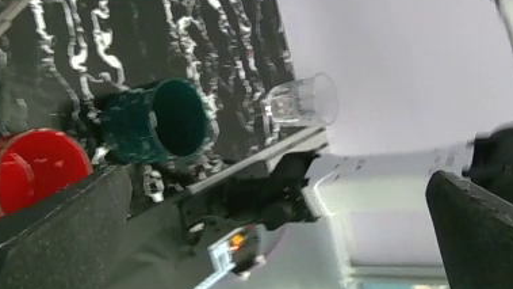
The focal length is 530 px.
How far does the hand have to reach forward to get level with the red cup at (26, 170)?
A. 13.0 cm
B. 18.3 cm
B
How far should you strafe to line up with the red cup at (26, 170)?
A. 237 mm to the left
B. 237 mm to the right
A
